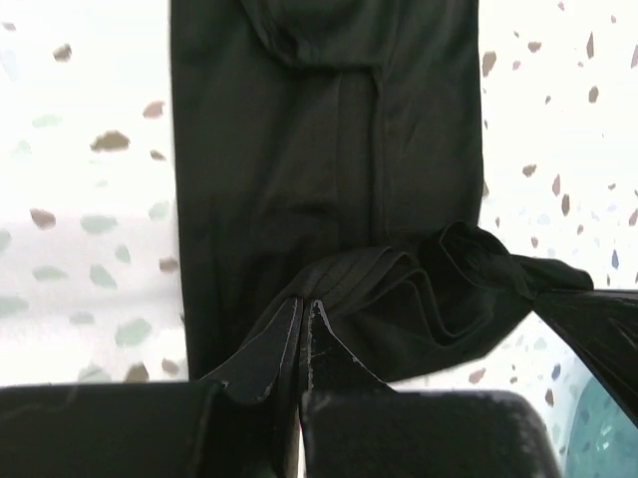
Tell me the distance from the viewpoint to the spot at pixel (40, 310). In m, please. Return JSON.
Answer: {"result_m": 0.199}
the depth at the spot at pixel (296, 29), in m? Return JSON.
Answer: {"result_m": 0.233}
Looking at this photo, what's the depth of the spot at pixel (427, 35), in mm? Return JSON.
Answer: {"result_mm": 283}
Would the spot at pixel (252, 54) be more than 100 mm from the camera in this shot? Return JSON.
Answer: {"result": true}
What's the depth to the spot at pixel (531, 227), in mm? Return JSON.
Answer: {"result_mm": 350}
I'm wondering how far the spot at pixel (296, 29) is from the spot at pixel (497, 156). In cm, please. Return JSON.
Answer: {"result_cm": 19.7}
